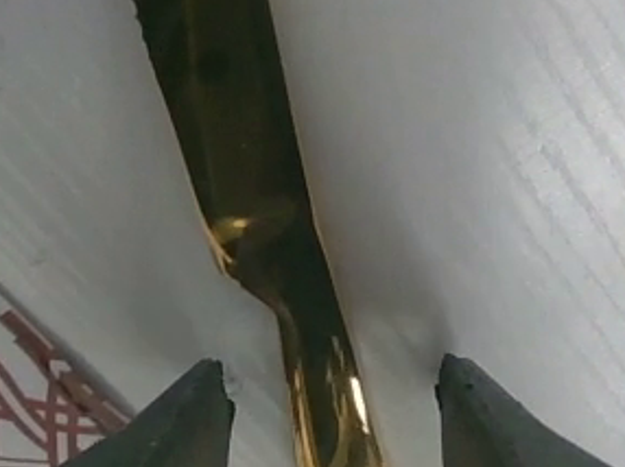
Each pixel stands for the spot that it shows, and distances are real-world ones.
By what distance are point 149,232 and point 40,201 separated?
1.8 cm

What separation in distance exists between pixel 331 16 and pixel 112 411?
0.265 ft

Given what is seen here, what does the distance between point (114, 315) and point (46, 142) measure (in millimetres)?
32

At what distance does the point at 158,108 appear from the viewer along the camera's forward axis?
131mm

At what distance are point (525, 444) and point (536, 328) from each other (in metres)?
0.049

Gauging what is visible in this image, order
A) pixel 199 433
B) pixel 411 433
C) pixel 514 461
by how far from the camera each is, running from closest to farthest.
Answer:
pixel 514 461 → pixel 199 433 → pixel 411 433

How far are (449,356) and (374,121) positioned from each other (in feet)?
0.138

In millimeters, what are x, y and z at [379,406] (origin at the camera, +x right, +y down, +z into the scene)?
(12, 32, 156)

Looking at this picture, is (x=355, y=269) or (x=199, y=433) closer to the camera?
(x=199, y=433)

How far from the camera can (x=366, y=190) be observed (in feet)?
0.447

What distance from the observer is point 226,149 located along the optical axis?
128 millimetres

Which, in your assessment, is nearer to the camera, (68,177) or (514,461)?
(514,461)

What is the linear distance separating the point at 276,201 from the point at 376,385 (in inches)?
1.68

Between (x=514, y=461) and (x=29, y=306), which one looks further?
(x=29, y=306)

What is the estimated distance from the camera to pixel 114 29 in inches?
4.96

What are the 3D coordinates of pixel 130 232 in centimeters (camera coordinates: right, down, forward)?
(-3.0, 0.0, 14.1)

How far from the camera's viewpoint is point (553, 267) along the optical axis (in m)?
0.141

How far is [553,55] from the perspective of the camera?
12.5cm

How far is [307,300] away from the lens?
14.0 centimetres

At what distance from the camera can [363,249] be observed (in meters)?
0.141

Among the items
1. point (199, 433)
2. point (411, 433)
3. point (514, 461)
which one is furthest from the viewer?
point (411, 433)

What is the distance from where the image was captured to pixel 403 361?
0.151 meters

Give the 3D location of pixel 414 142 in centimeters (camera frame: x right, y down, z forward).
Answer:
(1.6, -1.4, 13.2)
